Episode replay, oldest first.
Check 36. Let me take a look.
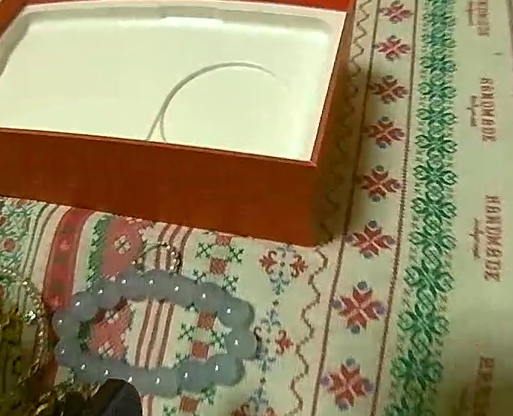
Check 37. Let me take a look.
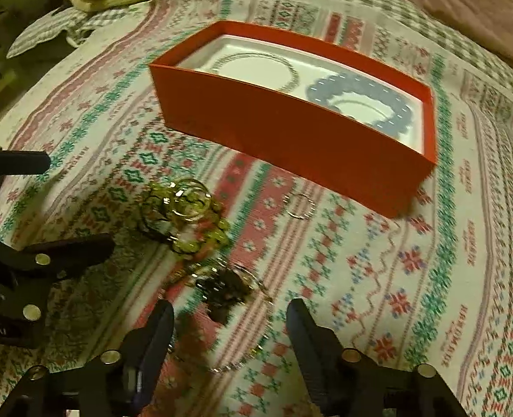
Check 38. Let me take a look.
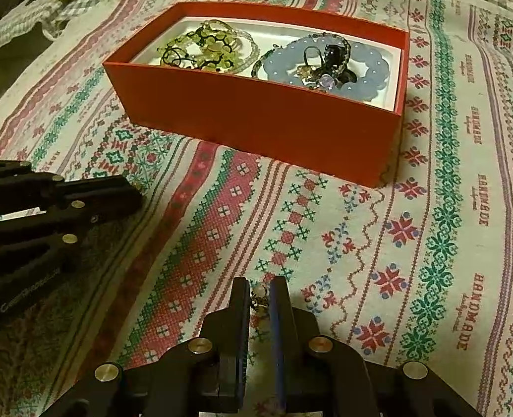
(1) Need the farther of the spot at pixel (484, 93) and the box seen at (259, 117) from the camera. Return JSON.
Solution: {"estimate": "spot at pixel (484, 93)"}
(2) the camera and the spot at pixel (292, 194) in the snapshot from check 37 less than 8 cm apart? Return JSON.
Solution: {"estimate": false}
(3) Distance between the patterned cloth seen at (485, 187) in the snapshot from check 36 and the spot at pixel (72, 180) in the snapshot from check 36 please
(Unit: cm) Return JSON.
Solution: {"estimate_cm": 17.1}
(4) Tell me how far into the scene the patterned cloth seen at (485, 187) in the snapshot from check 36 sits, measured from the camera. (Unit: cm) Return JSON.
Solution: {"estimate_cm": 18.2}
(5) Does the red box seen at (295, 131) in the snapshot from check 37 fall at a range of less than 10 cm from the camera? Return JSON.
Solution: {"estimate": false}
